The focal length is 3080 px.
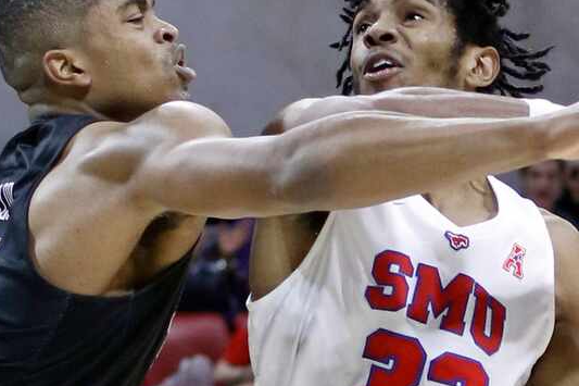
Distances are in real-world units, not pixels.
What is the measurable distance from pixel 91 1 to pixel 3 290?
0.77m

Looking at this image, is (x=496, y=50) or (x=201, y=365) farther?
(x=201, y=365)

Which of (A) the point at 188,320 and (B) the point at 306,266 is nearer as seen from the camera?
(B) the point at 306,266

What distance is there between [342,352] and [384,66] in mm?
859

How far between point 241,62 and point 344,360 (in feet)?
39.0

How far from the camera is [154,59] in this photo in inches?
260

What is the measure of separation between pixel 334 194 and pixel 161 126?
57 centimetres

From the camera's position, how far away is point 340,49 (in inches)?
344

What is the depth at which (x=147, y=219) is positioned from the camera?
6.06 m

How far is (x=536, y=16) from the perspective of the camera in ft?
62.6

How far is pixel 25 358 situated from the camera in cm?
609

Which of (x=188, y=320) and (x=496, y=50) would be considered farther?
(x=188, y=320)

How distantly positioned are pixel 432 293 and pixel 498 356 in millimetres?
214

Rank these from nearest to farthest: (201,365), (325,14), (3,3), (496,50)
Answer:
(3,3) < (496,50) < (201,365) < (325,14)

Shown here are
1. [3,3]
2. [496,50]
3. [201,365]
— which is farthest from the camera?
[201,365]

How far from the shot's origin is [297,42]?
733 inches

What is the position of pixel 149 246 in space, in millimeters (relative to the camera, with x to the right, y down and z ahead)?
(-289, 110, 6364)

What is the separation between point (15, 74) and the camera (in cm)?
678

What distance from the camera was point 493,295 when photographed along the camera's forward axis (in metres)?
7.07

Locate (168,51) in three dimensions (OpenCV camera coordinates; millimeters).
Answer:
(-261, -306, 6669)

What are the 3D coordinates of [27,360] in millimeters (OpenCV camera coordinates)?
(-518, 331, 6091)

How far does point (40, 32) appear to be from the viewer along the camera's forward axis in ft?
21.7

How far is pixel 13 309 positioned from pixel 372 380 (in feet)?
3.35
